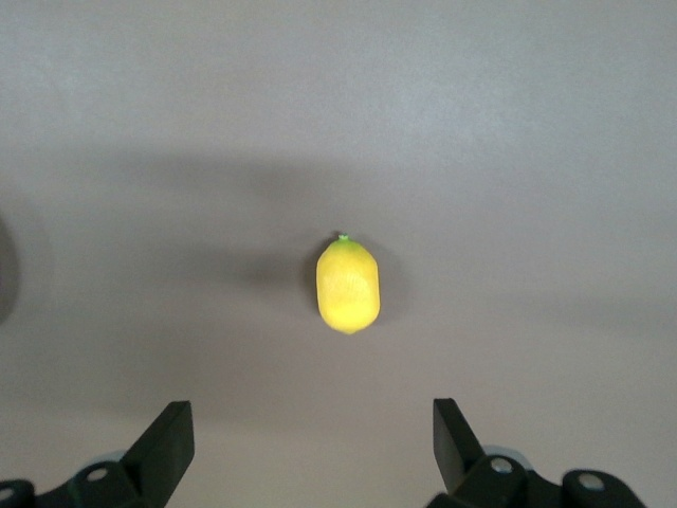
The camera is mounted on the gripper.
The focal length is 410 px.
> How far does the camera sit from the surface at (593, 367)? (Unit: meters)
0.424 m
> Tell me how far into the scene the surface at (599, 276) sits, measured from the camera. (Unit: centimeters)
39.6 cm
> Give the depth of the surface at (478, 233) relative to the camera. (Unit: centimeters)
38.9 cm
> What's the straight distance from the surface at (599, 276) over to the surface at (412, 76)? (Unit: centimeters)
26.2 cm
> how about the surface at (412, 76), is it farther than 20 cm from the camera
yep
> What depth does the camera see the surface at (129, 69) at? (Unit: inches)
14.1 in
